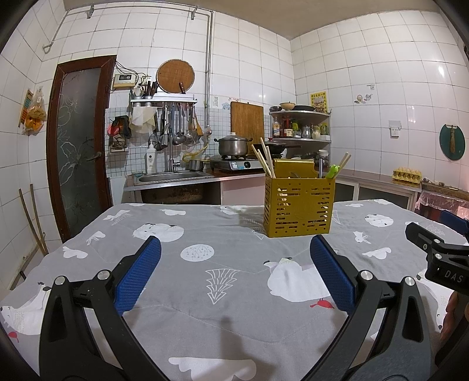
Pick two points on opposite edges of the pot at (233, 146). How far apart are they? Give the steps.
Real span ≈ 24.8 cm
Edge pixels: (218, 147), (248, 142)
Apparent span = √((248 − 218)² + (147 − 142)²) = 30 px
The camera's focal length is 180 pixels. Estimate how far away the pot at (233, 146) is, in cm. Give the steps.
Depth = focal length × real span ÷ apparent span = 180 × 24.8 ÷ 30 = 148.8 cm
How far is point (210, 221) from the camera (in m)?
0.459
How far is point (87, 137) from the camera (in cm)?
112.2
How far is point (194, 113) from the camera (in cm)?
153.6
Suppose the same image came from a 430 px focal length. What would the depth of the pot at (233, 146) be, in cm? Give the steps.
Depth = focal length × real span ÷ apparent span = 430 × 24.8 ÷ 30 = 355.5 cm
